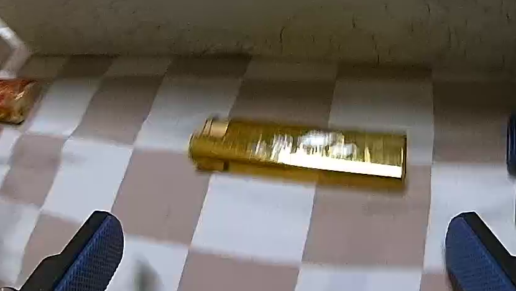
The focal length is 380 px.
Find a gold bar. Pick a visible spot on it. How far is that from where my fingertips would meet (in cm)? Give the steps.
Where the fingertips would meet: at (289, 210), depth ≈ 12.9 cm
Gold bar: at (280, 149), depth ≈ 13.3 cm
Ahead = object depth − fingertip depth = 13.3 − 12.9 = 0.4 cm
Right of the fingertips ≈ -0.3 cm
Down from the fingertips ≈ -2.1 cm
Total distance = √(ahead² + right² + down²) = √(0.4² + (-0.3)² + (-2.1)²) = 2.2 cm
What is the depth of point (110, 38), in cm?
17.7
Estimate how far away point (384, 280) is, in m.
0.11
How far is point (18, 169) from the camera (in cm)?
15.9
